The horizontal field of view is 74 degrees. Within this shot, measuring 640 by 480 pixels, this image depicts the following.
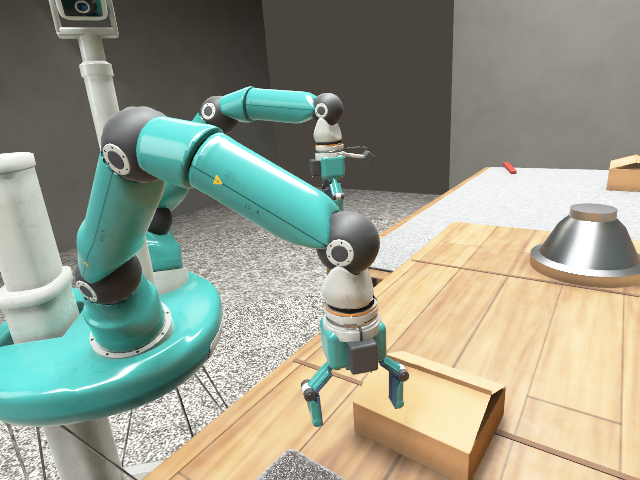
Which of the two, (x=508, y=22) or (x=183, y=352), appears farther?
(x=508, y=22)

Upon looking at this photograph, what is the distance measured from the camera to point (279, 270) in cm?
338.8

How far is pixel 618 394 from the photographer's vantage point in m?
0.694

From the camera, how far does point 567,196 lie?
218.4 cm

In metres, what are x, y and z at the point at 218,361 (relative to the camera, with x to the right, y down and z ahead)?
(-0.537, 0.643, 2.235)

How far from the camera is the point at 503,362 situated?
2.612 ft

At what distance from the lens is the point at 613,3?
3.518 m

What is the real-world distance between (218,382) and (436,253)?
1.298 m

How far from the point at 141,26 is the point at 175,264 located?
4588mm

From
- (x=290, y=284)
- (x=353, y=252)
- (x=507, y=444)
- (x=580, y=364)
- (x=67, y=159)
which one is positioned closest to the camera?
(x=353, y=252)

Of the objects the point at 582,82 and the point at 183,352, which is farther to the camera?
the point at 582,82

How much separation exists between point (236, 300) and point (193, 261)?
0.999m

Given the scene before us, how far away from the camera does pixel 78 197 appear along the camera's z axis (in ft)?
14.217

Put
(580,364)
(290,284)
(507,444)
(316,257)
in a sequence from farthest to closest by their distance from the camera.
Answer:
(316,257)
(290,284)
(580,364)
(507,444)

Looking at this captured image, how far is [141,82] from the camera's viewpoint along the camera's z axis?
4.742 metres

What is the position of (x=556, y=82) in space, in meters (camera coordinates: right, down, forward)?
(2.186, -1.456, 3.905)

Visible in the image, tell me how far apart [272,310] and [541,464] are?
2.254 meters

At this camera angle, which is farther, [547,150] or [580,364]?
[547,150]

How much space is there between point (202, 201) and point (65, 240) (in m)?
1.783

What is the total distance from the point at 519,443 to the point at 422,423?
15.8 centimetres

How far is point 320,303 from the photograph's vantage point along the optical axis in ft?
9.148

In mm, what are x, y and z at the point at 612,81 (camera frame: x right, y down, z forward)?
(2544, -1378, 3674)

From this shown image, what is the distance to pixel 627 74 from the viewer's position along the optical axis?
3603 millimetres
